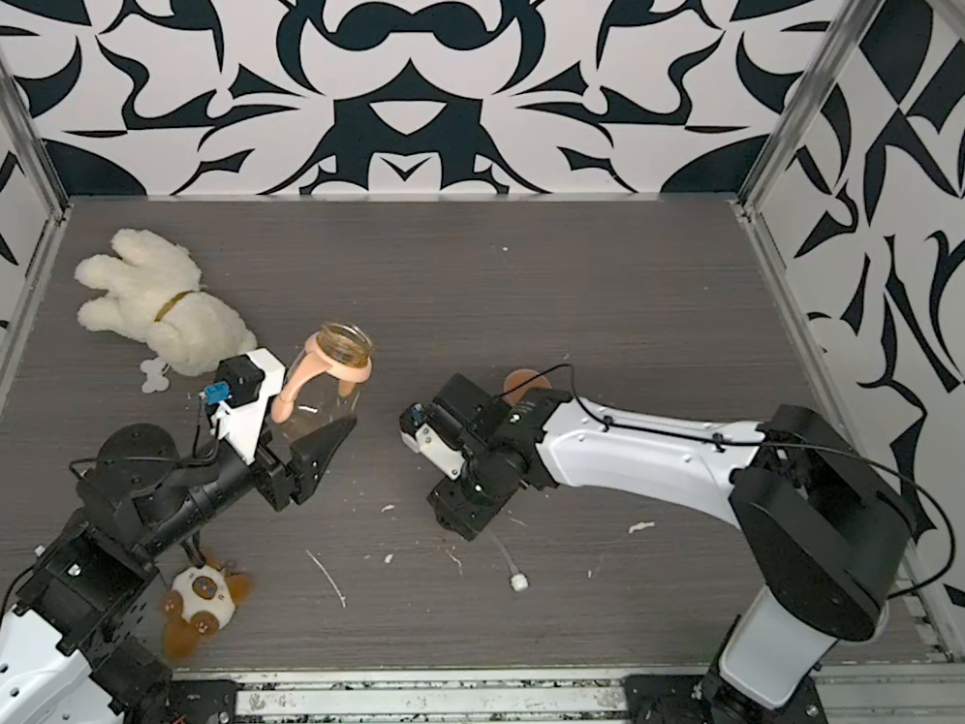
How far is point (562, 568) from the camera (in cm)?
85.6
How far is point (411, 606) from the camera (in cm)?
83.0
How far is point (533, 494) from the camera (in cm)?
91.6
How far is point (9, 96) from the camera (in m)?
1.085
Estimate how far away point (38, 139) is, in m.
1.161
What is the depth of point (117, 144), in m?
1.183
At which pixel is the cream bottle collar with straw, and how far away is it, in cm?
(518, 581), 83.5 cm
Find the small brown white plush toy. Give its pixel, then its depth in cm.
(203, 599), 80.5 cm
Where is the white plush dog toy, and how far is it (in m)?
(154, 296), 0.980 m
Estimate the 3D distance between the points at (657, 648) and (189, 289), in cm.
71.9
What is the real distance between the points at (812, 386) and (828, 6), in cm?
52.4
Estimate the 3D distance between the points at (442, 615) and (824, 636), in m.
0.428
